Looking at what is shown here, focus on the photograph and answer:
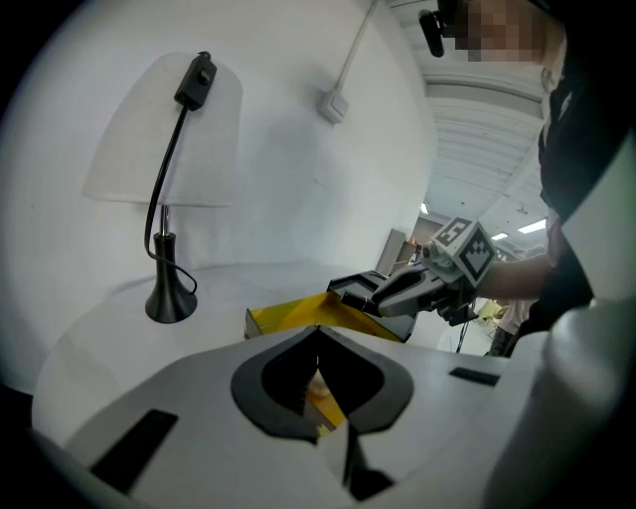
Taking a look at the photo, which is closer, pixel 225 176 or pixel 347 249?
pixel 225 176

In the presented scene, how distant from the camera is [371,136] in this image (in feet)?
1.916

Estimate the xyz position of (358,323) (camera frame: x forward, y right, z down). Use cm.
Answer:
(32.7, 10.0, 16.4)

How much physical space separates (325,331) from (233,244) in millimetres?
397

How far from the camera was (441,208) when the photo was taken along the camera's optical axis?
371.5 centimetres

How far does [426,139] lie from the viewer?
3.632 ft

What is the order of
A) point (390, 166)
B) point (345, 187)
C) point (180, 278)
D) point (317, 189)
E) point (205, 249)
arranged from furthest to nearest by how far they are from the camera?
point (390, 166), point (345, 187), point (317, 189), point (205, 249), point (180, 278)

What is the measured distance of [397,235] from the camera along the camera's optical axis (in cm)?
116.7

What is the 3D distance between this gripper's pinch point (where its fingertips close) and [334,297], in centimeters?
26.7

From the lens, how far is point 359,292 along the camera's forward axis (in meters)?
0.378

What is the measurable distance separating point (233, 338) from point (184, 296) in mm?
117

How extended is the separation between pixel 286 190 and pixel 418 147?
4.576 feet

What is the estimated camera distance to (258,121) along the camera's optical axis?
29.9cm

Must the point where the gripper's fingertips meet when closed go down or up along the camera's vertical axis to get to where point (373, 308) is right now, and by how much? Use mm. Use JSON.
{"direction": "down", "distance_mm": 32}

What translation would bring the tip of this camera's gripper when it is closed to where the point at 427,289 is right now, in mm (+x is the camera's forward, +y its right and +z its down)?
(63, 144, -5)

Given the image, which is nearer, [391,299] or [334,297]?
[391,299]

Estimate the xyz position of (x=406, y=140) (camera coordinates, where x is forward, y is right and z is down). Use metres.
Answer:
(0.830, 0.659, -0.819)

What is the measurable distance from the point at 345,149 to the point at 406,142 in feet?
2.425

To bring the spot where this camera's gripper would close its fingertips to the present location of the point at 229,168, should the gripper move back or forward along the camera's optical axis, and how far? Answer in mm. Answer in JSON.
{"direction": "forward", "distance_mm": 42}

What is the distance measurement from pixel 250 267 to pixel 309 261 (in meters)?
0.266

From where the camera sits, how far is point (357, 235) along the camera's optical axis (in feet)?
2.774

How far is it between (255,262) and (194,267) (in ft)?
0.617

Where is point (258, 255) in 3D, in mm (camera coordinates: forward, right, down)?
(475, -186, 6)

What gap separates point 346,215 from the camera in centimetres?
69.9

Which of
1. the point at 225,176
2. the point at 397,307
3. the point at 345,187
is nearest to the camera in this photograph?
the point at 225,176

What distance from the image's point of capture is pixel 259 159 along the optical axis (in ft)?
1.152
